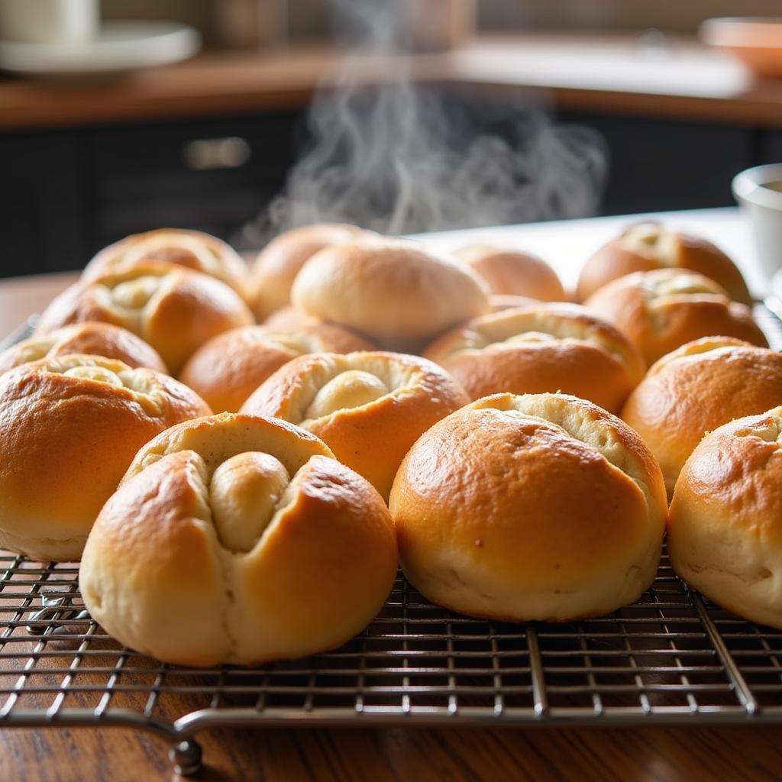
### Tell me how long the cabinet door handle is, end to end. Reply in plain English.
Probably 0.08 meters.

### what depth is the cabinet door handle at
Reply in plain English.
It's roughly 1.93 meters from the lens.

